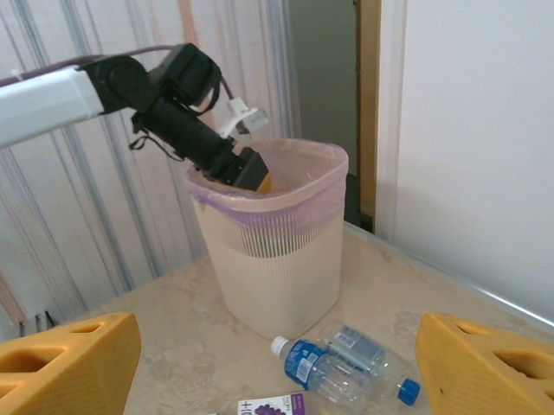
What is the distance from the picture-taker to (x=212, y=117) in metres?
0.854

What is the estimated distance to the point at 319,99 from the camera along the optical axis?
2681 millimetres

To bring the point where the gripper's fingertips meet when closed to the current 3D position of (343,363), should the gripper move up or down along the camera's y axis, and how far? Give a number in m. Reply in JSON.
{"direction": "down", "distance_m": 0.201}

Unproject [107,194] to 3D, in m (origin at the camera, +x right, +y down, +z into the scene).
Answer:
(-0.378, -0.024, 0.767)

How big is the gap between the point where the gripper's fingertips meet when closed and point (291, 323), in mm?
538

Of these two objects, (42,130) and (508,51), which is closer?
(42,130)

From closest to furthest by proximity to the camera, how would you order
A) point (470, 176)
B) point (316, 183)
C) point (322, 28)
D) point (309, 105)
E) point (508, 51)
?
point (316, 183) → point (508, 51) → point (470, 176) → point (322, 28) → point (309, 105)

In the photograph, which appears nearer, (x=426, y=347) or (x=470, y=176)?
(x=426, y=347)

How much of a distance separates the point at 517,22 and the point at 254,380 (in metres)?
0.715

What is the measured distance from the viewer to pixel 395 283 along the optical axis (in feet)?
2.368

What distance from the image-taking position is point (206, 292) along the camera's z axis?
0.760 metres

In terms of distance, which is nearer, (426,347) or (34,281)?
(426,347)

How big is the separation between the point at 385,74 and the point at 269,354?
25.27 inches

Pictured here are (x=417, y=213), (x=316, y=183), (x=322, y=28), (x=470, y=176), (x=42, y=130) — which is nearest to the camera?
(x=42, y=130)

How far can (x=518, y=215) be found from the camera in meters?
0.638

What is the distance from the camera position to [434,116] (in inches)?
28.13

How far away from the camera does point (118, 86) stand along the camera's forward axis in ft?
1.266

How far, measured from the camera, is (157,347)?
0.637 metres

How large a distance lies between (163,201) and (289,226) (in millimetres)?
462

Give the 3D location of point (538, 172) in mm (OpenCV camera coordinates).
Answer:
(458, -57, 587)

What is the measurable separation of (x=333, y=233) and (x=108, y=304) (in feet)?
1.767

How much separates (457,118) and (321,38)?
2063 mm

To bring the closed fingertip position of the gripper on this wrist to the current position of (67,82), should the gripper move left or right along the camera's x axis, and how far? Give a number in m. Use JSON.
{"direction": "left", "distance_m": 0.225}

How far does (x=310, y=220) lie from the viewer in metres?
0.519

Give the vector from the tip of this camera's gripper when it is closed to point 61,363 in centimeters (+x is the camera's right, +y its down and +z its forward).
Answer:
(-4.1, -0.4, -2.9)

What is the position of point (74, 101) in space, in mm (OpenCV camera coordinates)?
(-222, -115, 375)

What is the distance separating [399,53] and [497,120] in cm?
24.7
